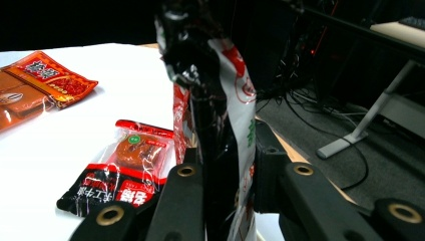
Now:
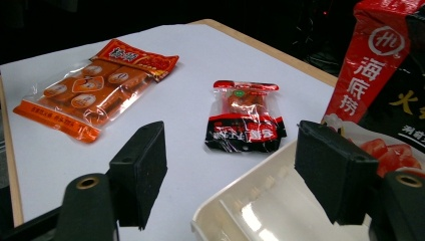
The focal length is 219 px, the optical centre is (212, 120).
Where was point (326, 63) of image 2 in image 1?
[307, 100]
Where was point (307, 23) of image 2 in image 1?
[292, 59]
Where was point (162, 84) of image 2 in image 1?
[64, 112]
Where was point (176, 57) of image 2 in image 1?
[96, 83]
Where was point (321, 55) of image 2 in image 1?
[304, 92]
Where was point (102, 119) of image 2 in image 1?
out of view
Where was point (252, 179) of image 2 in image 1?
out of view
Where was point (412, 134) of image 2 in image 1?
out of view
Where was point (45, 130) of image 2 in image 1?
out of view
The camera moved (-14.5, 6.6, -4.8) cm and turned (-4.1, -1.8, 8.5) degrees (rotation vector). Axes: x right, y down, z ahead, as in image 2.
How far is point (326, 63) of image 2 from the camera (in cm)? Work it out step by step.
In image 1: (307, 100)
Lens distortion: small
With the camera's turn undone = (307, 100) rotated by (4.1, 1.8, -8.5) degrees = (311, 69)
Parallax in x = 311 - 326 = -15 px
Pixels from centre = 311 - 212 = 99 px
Depth = (focal length * move right - pixels from centre * move ahead) / parallax = (219 * (-14.5) - 99 * (-4.8)) / (-15) = (-3175.5 - (-475.2)) / (-15) = -2700.3 / (-15) = 180.0 cm
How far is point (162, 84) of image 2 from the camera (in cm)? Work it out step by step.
In image 1: (64, 112)
Lens distortion: small
With the camera's turn undone = (64, 112) rotated by (4.1, 1.8, -8.5) degrees = (73, 118)
Parallax in x = 73 - 162 = -89 px
Pixels from centre = 73 - 212 = -139 px
Depth = (focal length * move right - pixels from centre * move ahead) / parallax = (219 * (-14.5) - (-139) * (-4.8)) / (-89) = (-3175.5 - 667.2) / (-89) = -3842.7 / (-89) = 43.2 cm
